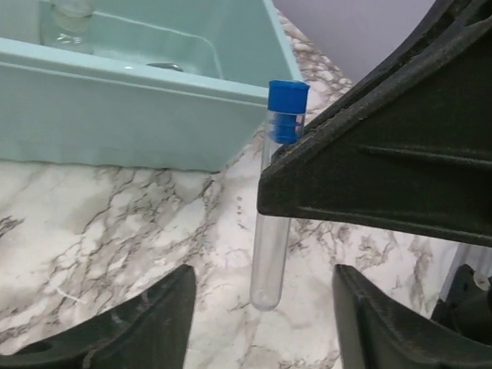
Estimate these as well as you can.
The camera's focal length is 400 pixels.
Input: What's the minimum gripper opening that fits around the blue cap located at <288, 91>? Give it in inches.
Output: Maybe 0.5 inches.
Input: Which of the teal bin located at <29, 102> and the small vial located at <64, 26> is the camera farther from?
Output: The small vial is the farther one.
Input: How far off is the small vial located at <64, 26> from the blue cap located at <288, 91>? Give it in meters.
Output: approx 0.335 meters
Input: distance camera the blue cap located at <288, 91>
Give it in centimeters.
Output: The camera is 12.3 centimeters from the blue cap located at <288, 91>.
